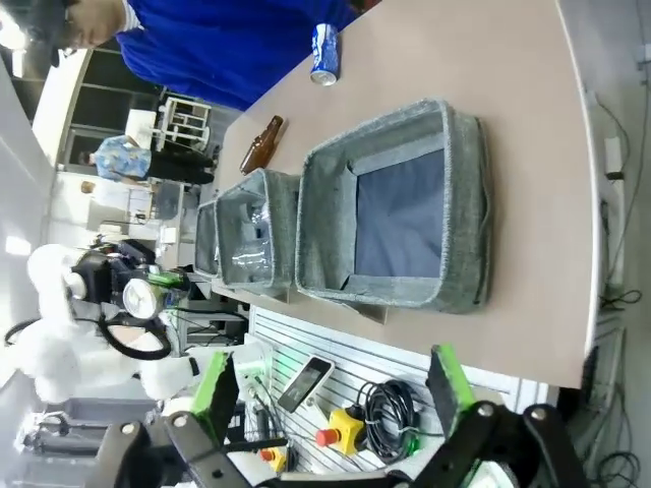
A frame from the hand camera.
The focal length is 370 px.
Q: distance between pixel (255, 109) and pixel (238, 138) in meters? 0.144
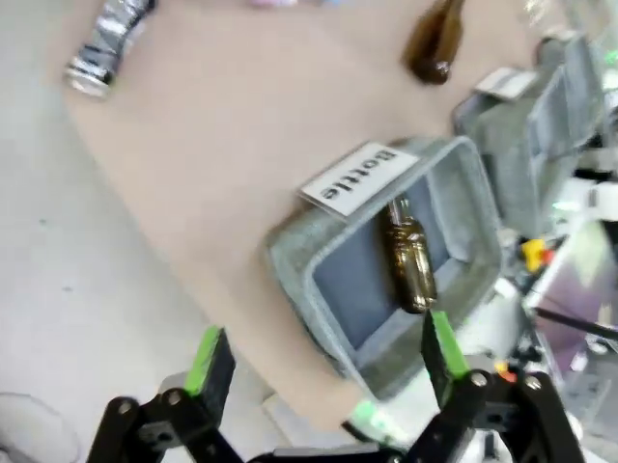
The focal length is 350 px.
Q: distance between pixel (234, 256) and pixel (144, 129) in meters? 0.153
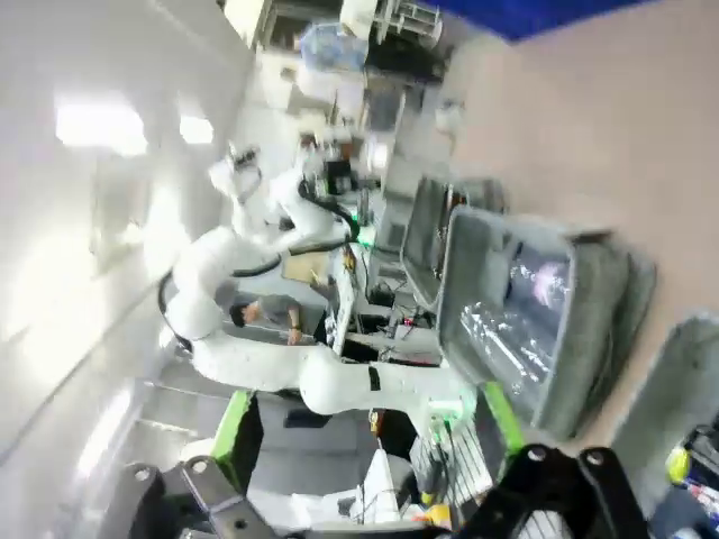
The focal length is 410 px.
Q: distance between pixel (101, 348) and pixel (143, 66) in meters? 2.190
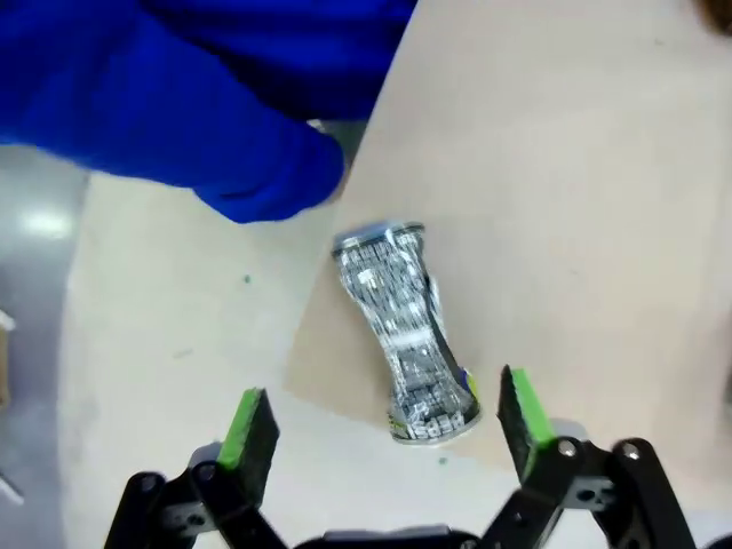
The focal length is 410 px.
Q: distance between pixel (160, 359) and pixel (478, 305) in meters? 1.215
